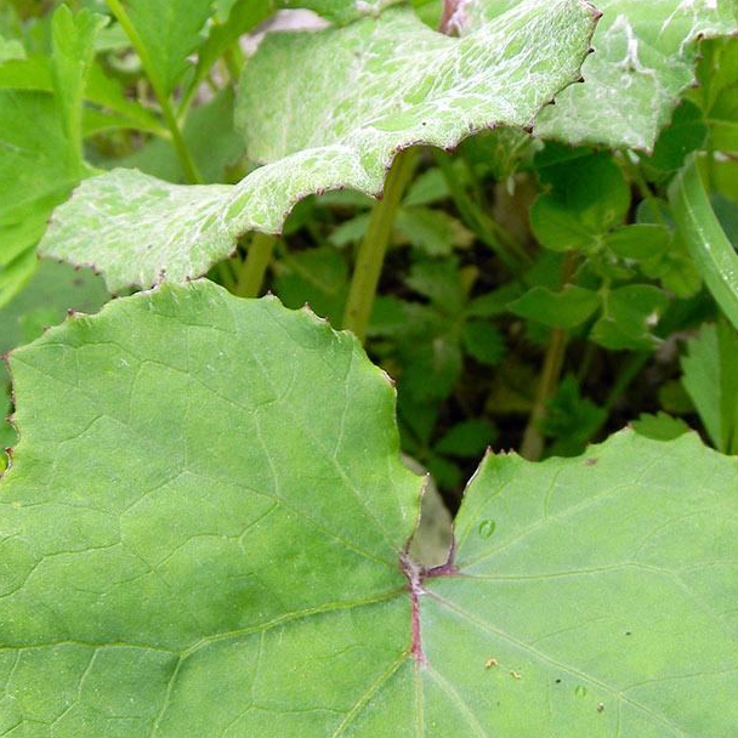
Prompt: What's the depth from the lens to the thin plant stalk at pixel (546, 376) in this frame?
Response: The camera is 33.7 centimetres from the thin plant stalk at pixel (546, 376).

